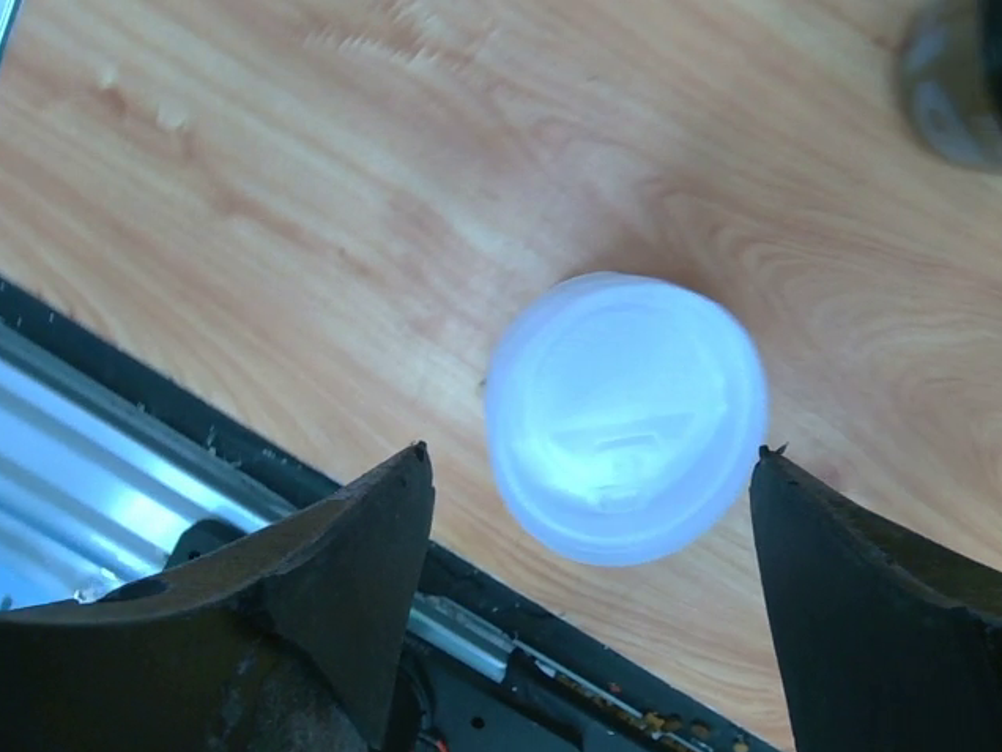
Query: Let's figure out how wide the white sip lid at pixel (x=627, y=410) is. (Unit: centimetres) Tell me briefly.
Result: The white sip lid at pixel (x=627, y=410) is roughly 9.3 cm across.
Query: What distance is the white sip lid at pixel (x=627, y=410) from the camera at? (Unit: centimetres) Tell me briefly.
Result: The camera sees the white sip lid at pixel (x=627, y=410) at a depth of 22.3 cm.
